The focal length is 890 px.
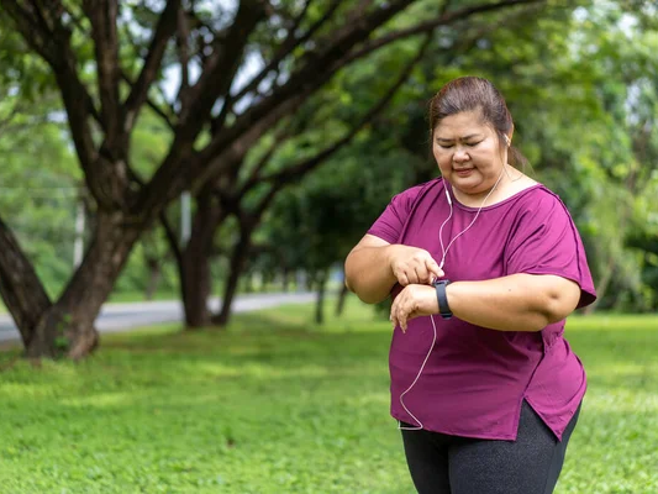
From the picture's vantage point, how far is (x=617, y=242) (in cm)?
2729

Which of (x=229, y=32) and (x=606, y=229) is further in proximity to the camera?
(x=606, y=229)

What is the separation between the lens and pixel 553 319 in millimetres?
2264

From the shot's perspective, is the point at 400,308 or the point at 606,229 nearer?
the point at 400,308

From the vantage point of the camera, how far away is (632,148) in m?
29.8

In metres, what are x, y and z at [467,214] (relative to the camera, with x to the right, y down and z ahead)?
(0.38, -0.09, 2.45)

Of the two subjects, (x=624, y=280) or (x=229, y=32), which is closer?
(x=229, y=32)

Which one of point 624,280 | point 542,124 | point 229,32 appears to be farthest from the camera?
point 624,280

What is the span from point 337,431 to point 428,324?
5.21 meters

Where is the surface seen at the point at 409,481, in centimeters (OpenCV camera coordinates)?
(53, 154, 583)

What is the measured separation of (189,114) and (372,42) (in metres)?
2.63

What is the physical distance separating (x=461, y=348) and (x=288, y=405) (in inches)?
262

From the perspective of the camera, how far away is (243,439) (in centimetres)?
715

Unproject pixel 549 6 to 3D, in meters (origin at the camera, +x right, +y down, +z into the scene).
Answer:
(3.36, -3.65, 13.39)

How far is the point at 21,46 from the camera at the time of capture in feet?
41.2

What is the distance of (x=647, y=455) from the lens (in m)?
6.10

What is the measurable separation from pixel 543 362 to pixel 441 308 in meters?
0.40

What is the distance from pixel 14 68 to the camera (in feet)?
41.7

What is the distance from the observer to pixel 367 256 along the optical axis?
8.22 ft

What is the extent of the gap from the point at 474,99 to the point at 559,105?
15.8m

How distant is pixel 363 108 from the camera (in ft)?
61.2

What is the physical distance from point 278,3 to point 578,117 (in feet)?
23.6

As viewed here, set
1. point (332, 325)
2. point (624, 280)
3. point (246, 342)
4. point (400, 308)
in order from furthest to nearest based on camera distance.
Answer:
1. point (624, 280)
2. point (332, 325)
3. point (246, 342)
4. point (400, 308)
